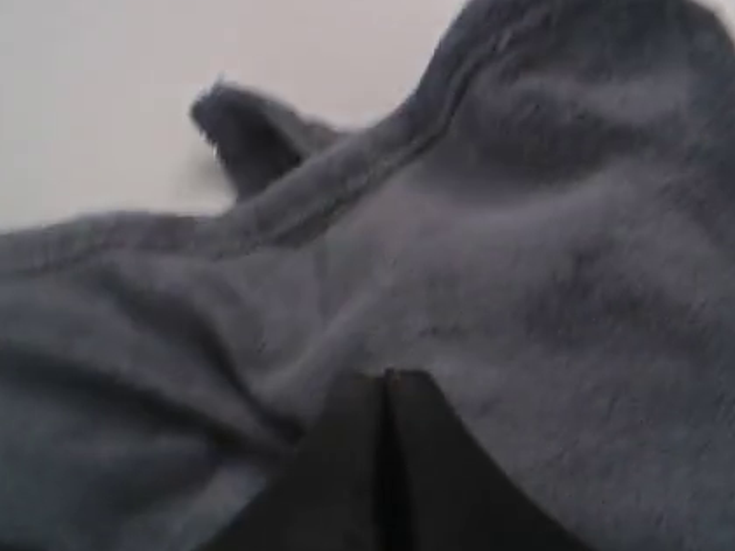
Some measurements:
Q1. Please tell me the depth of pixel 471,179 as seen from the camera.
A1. 24.8 cm

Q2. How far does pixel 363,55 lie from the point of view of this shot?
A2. 35.8 cm

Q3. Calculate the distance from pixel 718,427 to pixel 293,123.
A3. 17.2 cm

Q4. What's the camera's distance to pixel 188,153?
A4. 35.9 cm

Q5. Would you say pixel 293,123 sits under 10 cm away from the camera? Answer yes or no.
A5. no

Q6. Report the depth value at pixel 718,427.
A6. 18.4 cm

